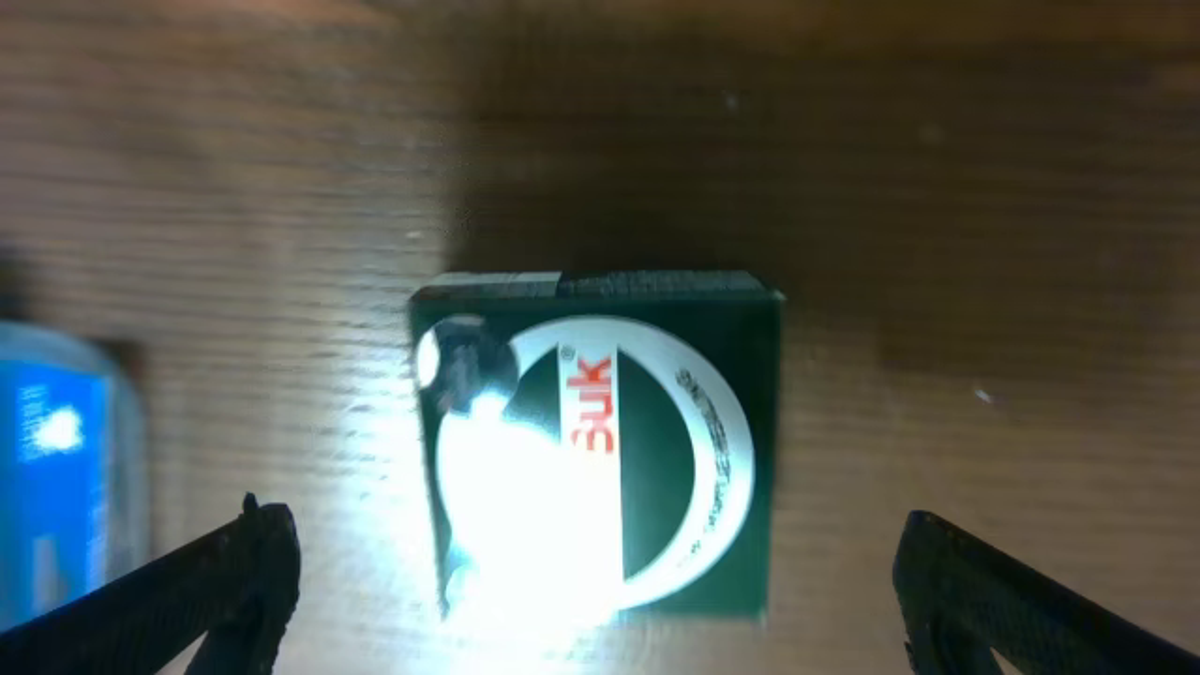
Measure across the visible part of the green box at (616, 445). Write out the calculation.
Actual span: about 5.8 cm
Edges: (424, 445), (773, 445)
Span in pixels = 773 - 424 = 349 px
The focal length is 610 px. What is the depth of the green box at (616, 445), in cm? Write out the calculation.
Distance from the camera = focal length * actual span / span in pixels = 610 * 5.8 / 349 = 10.1 cm
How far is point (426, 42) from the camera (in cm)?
11.0
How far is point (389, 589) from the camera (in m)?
0.144
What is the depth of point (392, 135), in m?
0.115
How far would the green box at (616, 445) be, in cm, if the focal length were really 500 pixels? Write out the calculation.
Distance from the camera = focal length * actual span / span in pixels = 500 * 5.8 / 349 = 8.3 cm
